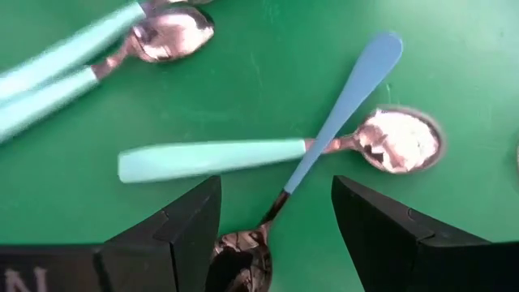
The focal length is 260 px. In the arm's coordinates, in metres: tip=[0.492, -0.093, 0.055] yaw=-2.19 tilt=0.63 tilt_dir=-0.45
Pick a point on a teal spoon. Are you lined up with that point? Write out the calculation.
Teal spoon: at (268, 154)
Spot straight below the gripper: (285, 194)
Error right in the picture ≈ -0.008 m
Error up in the picture ≈ 0.022 m
Picture right, in the arm's axes = (cos(yaw), sin(yaw)) = (cos(-2.19), sin(-2.19)) = (-0.580, -0.814)
Picture up, in the arm's axes = (-sin(yaw), cos(yaw)) = (0.814, -0.580)
Move = error right * picture right + error up * picture up = -0.008 * (-0.580, -0.814) + 0.022 * (0.814, -0.580) = (0.023, -0.006) m
Goal = tip + move = (0.492, -0.093) + (0.023, -0.006) = (0.515, -0.099) m
Distance to move = sqrt(0.023^2 + (-0.006)^2) = 0.024 m
Lined up (within 0.02 m)? 0.024 >= 0.02, so no
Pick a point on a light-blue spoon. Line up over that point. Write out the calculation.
Light-blue spoon: at (340, 106)
Spot straight below the gripper: (285, 194)
Error right in the picture ≈ 0.033 m
Error up in the picture ≈ 0.050 m
Picture right, in the arm's axes = (cos(yaw), sin(yaw)) = (cos(-2.19), sin(-2.19)) = (-0.580, -0.814)
Picture up, in the arm's axes = (-sin(yaw), cos(yaw)) = (0.814, -0.580)
Move = error right * picture right + error up * picture up = 0.033 * (-0.580, -0.814) + 0.050 * (0.814, -0.580) = (0.022, -0.056) m
Goal = tip + move = (0.492, -0.093) + (0.022, -0.056) = (0.514, -0.149) m
Distance to move = sqrt(0.022^2 + (-0.056)^2) = 0.060 m
Lined up before the move (within 0.02 m)? 0.060 >= 0.02, so no
